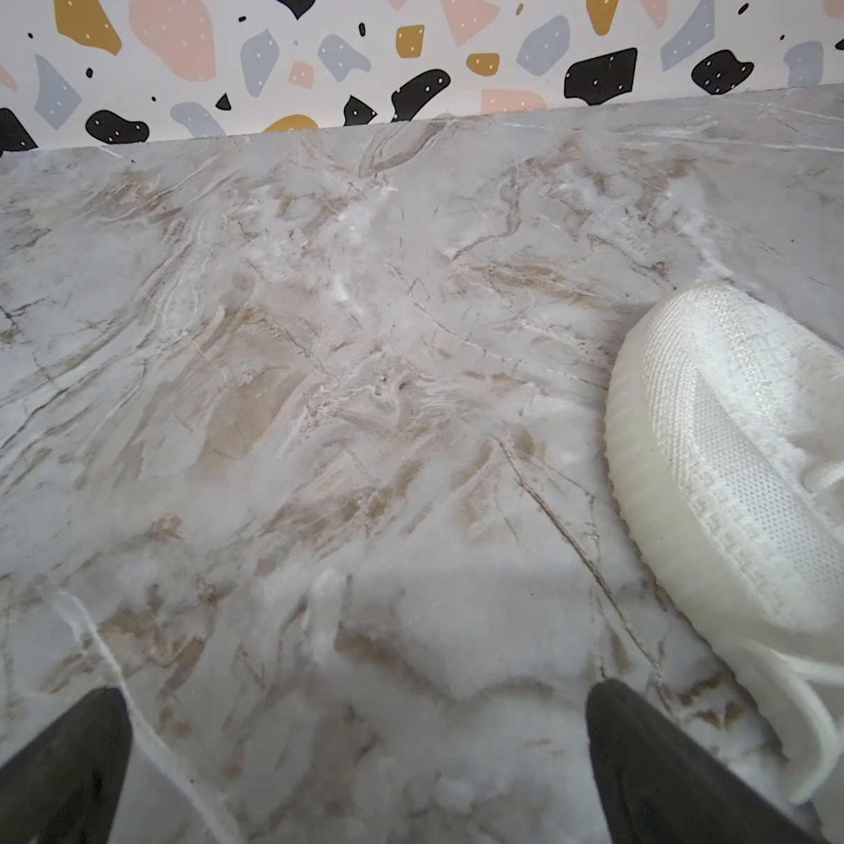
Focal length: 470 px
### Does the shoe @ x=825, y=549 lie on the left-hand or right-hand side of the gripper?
Right.

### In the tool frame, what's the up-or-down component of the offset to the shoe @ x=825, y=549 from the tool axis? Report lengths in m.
Up by 0.007 m.

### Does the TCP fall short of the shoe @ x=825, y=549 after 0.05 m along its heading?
No.

